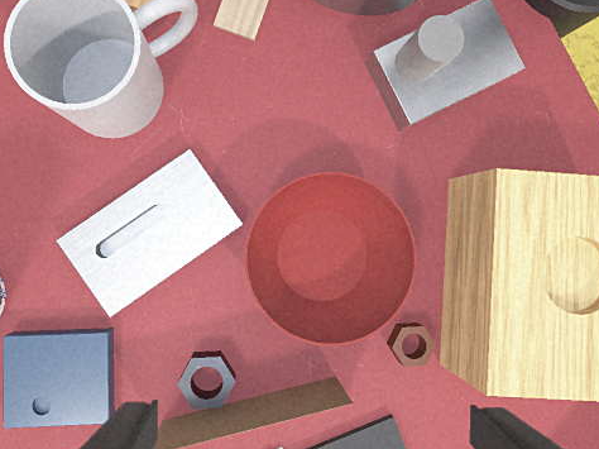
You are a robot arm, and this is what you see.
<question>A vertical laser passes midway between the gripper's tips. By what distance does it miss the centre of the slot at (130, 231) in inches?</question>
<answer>3.7</answer>
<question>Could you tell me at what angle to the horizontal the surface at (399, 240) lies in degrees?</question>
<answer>62</answer>
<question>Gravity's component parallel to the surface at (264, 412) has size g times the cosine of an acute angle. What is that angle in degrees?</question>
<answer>0</answer>
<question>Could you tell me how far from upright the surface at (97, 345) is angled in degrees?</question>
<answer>90</answer>
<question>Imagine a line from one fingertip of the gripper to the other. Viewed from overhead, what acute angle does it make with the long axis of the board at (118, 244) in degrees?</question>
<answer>36</answer>
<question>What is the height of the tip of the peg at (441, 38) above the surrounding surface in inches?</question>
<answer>1.6</answer>
